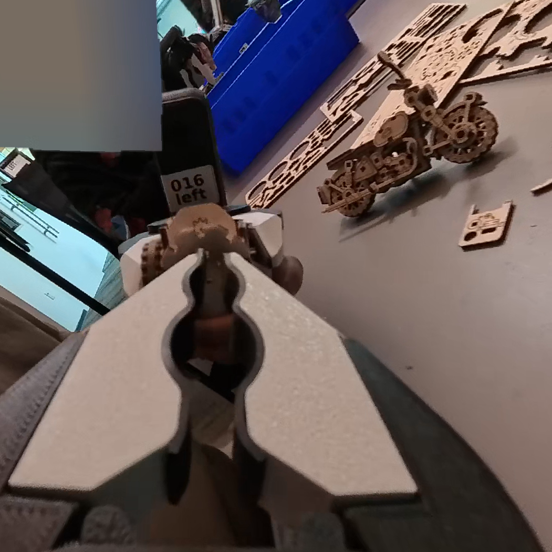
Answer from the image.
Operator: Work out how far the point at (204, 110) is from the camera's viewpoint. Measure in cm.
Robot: 27.9
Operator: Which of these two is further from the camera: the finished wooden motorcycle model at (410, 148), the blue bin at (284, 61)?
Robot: blue bin
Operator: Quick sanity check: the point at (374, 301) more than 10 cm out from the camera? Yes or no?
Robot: yes
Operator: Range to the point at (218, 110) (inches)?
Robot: 25.0
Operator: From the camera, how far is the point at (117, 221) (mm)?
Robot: 1268
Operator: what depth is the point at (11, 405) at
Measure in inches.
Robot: 2.8
